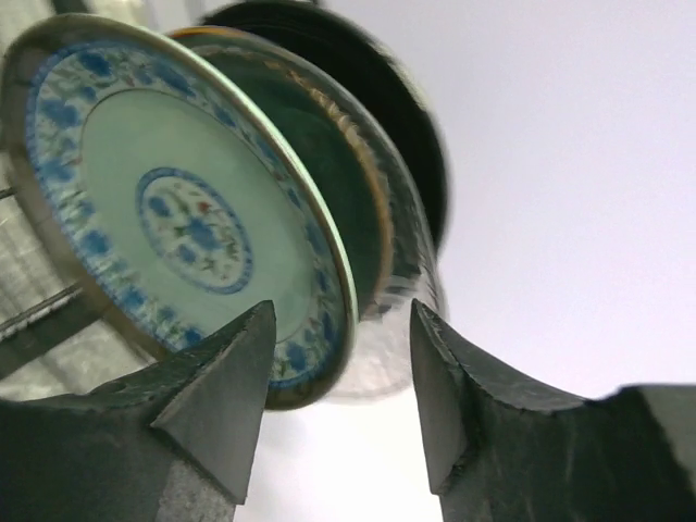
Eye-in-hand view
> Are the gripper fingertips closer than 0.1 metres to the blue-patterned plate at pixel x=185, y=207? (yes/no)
Yes
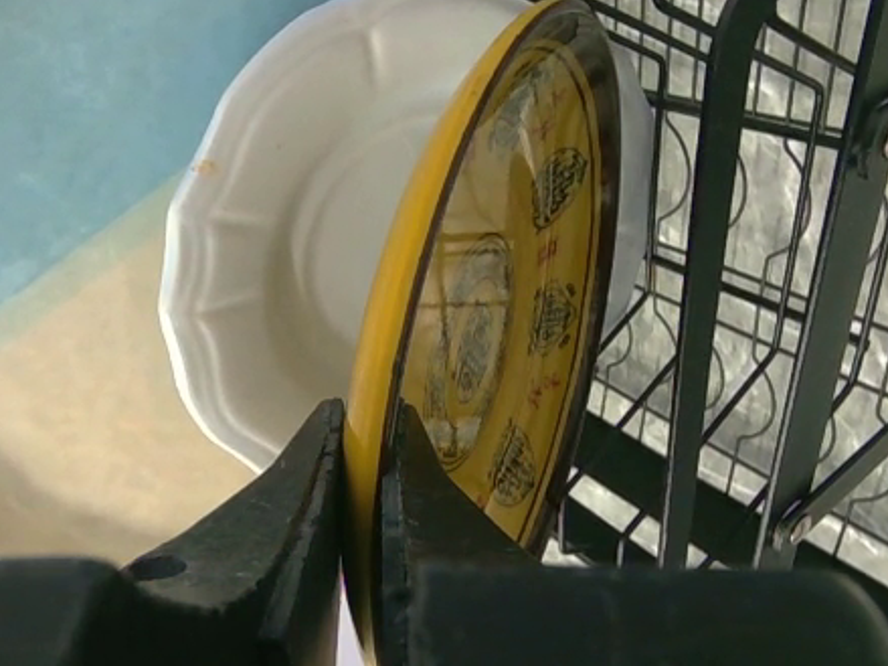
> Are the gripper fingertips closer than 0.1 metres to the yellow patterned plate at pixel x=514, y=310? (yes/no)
Yes
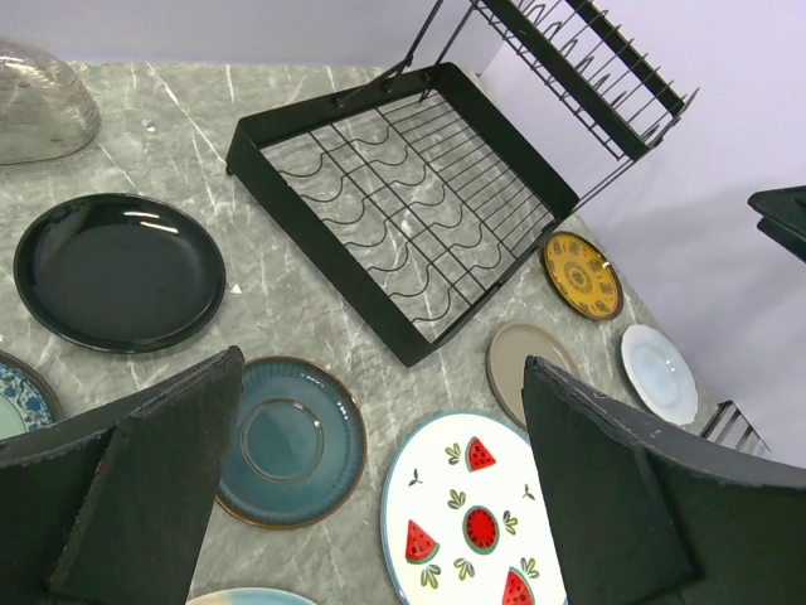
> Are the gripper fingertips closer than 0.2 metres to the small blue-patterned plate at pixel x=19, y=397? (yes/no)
No
